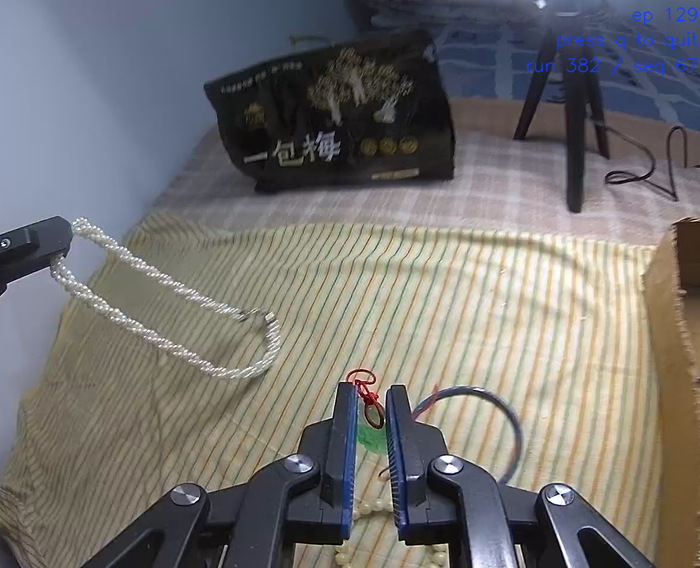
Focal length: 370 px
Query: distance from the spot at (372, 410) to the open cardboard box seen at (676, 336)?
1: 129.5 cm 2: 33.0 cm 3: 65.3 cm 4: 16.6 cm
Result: 4
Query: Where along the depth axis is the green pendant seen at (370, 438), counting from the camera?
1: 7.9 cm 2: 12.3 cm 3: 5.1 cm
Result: 2
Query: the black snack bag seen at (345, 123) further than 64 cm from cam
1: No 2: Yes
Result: 1
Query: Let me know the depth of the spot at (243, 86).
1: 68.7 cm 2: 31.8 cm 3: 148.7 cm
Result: 2
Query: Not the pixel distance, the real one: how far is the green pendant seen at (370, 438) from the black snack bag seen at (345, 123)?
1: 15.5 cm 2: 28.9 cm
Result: 2
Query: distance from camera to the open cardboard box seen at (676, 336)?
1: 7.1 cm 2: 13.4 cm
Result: 2
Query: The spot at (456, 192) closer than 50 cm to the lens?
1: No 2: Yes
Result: 2
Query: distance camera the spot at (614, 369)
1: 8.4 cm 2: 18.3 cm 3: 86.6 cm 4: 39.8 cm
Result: 2
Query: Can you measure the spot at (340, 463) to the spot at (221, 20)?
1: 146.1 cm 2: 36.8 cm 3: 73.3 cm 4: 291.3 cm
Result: 3
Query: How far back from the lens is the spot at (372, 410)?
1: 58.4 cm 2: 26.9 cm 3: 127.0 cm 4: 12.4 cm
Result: 4
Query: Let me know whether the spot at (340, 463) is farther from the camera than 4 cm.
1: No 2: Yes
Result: 2
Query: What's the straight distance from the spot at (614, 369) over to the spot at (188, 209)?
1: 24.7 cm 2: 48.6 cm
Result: 2
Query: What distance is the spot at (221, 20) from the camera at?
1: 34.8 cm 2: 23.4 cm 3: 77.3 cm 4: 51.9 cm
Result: 4
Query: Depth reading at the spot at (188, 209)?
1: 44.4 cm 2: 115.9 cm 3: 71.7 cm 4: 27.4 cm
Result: 1
